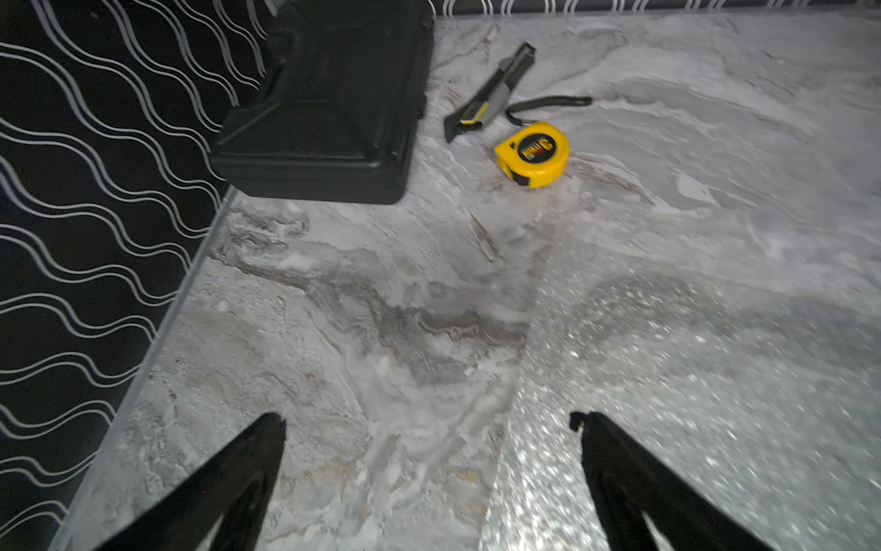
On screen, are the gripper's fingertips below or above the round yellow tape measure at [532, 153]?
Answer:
In the shot, the gripper's fingertips are below the round yellow tape measure at [532, 153].
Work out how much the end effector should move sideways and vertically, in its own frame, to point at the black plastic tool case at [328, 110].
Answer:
You'd move 10.3 cm left and 7.6 cm up.
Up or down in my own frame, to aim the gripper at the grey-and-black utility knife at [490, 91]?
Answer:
You'd move up.
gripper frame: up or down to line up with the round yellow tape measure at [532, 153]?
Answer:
Move the gripper up.
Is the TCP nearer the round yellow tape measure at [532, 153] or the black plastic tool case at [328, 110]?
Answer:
Should be the round yellow tape measure.
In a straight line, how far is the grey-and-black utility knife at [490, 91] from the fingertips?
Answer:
roughly 33.8 cm
